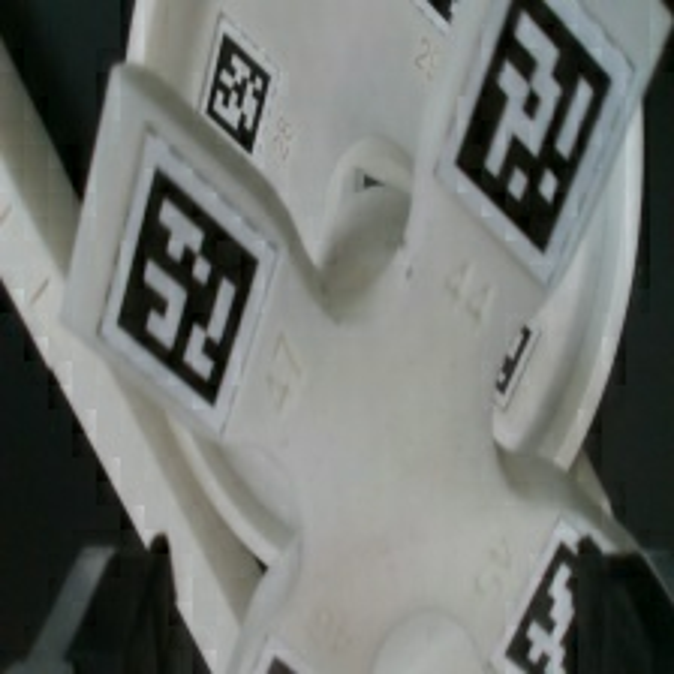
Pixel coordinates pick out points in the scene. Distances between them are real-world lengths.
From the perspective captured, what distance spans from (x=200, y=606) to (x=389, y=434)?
14.8 centimetres

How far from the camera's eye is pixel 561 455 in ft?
0.67

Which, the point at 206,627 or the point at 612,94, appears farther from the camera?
the point at 206,627

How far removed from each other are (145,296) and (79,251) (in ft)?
0.04

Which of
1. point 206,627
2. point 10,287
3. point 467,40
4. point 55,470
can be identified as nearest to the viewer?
point 467,40

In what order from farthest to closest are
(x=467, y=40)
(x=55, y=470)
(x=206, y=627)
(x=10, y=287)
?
(x=55, y=470) → (x=206, y=627) → (x=10, y=287) → (x=467, y=40)

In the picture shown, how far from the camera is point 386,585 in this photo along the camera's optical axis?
0.10 meters

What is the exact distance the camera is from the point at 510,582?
0.333ft

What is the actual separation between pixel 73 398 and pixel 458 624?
161mm

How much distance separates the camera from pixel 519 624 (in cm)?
10.4

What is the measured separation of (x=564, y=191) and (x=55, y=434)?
0.23m

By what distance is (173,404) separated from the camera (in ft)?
0.30

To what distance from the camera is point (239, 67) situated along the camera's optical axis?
0.19 metres

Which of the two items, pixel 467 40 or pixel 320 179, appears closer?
pixel 467 40

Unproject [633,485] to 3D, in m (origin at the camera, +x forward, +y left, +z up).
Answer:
(0.224, -0.137, -0.041)

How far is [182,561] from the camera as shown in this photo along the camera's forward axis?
20.6 centimetres

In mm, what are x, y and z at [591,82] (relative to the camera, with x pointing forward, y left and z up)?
(81, -42, 24)

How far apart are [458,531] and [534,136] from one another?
0.152ft

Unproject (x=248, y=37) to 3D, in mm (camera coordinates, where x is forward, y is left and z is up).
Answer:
(185, 36, 64)

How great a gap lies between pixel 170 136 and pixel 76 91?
0.14 m

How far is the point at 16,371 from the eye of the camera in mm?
225

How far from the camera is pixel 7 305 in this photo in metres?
0.22
